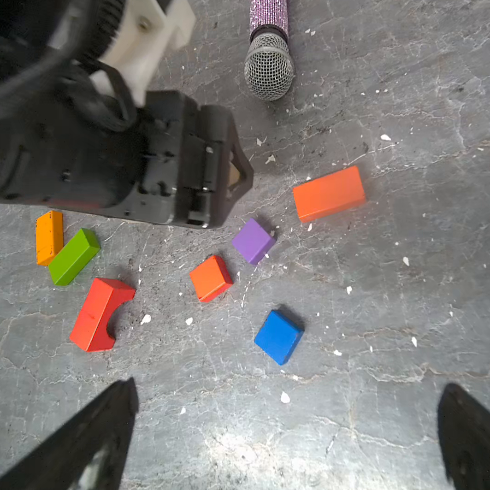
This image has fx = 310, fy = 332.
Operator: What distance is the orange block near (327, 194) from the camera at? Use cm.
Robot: 26.9 cm from the camera.
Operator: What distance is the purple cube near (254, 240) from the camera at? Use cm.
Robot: 28.1 cm from the camera.
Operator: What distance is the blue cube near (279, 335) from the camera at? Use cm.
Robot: 25.2 cm from the camera.
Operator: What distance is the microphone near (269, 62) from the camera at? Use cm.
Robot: 28.9 cm from the camera.
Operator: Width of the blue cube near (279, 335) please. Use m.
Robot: I'd estimate 0.031 m.
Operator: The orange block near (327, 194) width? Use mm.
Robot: About 32 mm across.
